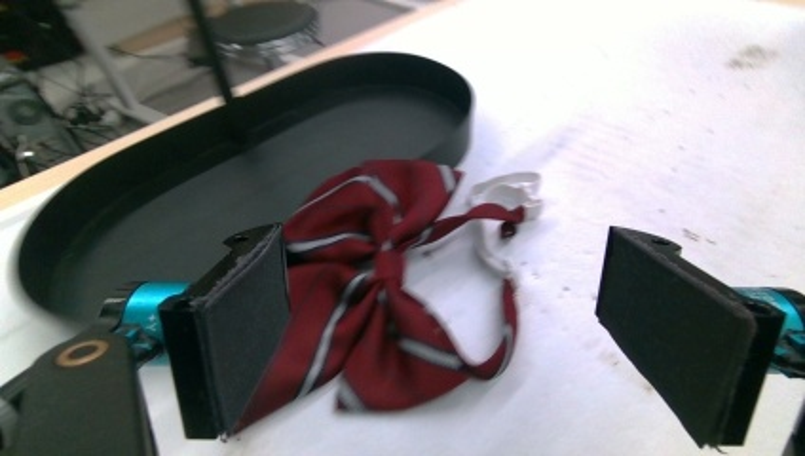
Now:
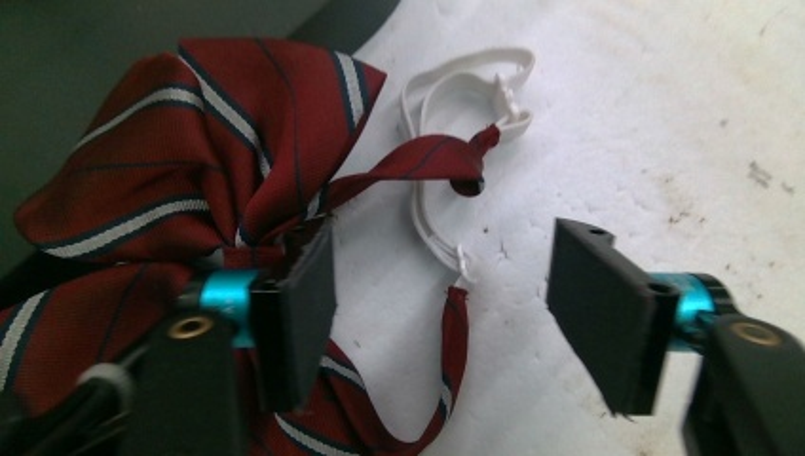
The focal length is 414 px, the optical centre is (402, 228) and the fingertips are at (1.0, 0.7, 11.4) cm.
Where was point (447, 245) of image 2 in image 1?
[501, 259]
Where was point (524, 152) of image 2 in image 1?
[542, 226]
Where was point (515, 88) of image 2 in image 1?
[532, 190]
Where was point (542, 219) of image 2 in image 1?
[557, 258]
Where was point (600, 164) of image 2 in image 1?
[590, 231]
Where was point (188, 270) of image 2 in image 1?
[351, 270]
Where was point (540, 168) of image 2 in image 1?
[552, 233]
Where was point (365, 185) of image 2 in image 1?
[456, 225]
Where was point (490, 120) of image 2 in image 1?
[519, 204]
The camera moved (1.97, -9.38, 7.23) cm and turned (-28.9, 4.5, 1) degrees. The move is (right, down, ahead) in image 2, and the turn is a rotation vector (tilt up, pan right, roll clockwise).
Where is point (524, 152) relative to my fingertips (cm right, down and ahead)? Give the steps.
In image 1: (542, 226)
Lens distortion: small
Corrected for the turn = (542, 226) rotated by (28.9, -4.5, -1) degrees = (521, -3)
Parallax in y = -3 - 152 = -155 px
Pixels from centre = -3 - 228 = -231 px
Depth = (focal length * move down - pixels from centre * move ahead) / parallax = (414 * (-9.38) - (-231) * 7.23) / (-155) = (-3883.32 - (-1670.13)) / (-155) = -2213.19 / (-155) = 14.3 cm
Right of the camera = (x - centre x) * depth / focal length = (524 - 402) * 14.3 / 414 = 4.2 cm
Down from the camera = (y - centre y) * depth / focal length = (152 - 228) * 14.3 / 414 = -2.6 cm
From the fingertips = (right, down, depth) - fingertips = (4.2, -2.6, 14.3) - (1.0, 0.7, 11.4) = (3.2, -3.3, 2.9) cm
Between the fingers? no
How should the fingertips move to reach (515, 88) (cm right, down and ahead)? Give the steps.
In image 1: (532, 190)
Lens distortion: small
Corrected for the turn = (532, 190) rotated by (28.9, -4.5, -1) degrees = (516, -51)
Parallax in y = -51 - 88 = -139 px
Pixels from centre = -51 - 228 = -279 px
Depth = (focal length * move down - pixels from centre * move ahead) / parallax = (414 * (-9.38) - (-279) * 7.23) / (-139) = (-3883.32 - (-2017.17)) / (-139) = -1866.15 / (-139) = 13.4 cm
Right of the camera = (x - centre x) * depth / focal length = (515 - 402) * 13.4 / 414 = 3.7 cm
Down from the camera = (y - centre y) * depth / focal length = (88 - 228) * 13.4 / 414 = -4.5 cm
From the fingertips = (right, down, depth) - fingertips = (3.7, -4.5, 13.4) - (1.0, 0.7, 11.4) = (2.7, -5.2, 2.0) cm
Between the fingers? no
